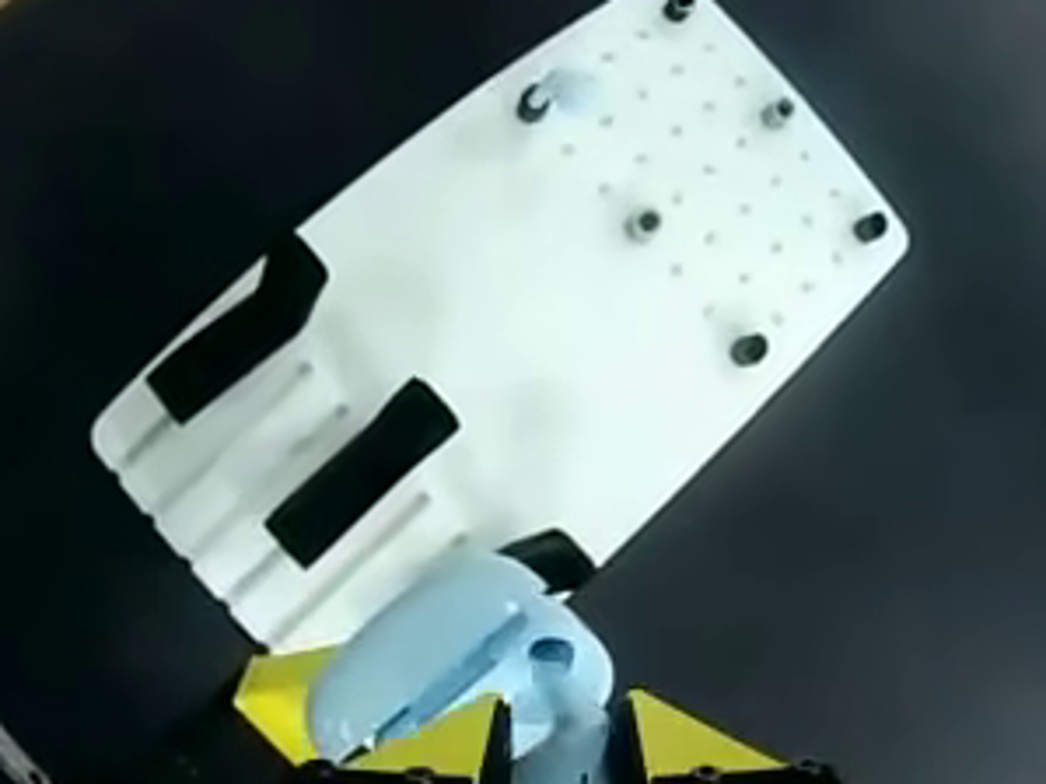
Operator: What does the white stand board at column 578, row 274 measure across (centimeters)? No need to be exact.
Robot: Around 16 centimeters.
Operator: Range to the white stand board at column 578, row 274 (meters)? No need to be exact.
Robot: Around 0.26 meters.
